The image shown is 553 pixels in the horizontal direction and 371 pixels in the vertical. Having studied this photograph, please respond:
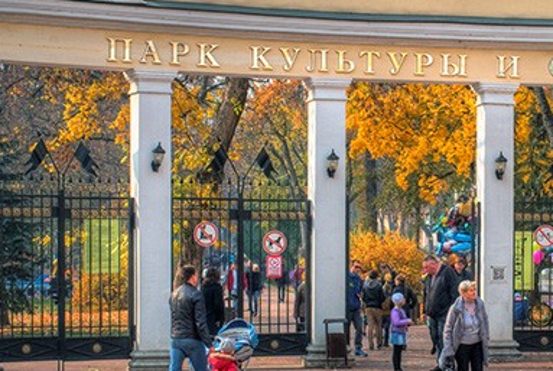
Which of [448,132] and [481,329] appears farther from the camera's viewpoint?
[448,132]

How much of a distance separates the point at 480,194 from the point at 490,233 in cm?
68

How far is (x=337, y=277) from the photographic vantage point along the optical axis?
2298 centimetres

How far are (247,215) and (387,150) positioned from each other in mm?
15947

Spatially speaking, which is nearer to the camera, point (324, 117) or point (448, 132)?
point (324, 117)

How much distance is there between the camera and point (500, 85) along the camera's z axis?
23388mm

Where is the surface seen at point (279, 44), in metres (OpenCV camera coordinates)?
(0.05, -2.24, 22.60)

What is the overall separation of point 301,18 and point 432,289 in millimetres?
4744

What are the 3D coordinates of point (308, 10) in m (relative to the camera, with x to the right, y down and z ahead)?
(0.51, -2.81, 22.87)

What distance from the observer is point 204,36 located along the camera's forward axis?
2222 cm

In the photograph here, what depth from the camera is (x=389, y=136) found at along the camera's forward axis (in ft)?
124

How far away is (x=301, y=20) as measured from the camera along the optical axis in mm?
22387

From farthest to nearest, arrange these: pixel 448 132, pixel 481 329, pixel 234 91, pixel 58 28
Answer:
pixel 448 132 > pixel 234 91 > pixel 58 28 > pixel 481 329

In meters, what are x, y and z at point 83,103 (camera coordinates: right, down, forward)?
(-4.37, -1.86, 32.46)

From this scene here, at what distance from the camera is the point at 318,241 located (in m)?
22.9

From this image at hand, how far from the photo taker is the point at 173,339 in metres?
16.5

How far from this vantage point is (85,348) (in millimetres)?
21697

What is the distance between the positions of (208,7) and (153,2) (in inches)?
33.2

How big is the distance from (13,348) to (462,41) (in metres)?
8.56

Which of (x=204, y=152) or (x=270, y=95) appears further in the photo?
(x=270, y=95)

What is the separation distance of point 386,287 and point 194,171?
258 inches

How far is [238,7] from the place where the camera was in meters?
22.4

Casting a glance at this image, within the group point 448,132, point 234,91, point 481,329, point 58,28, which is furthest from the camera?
point 448,132
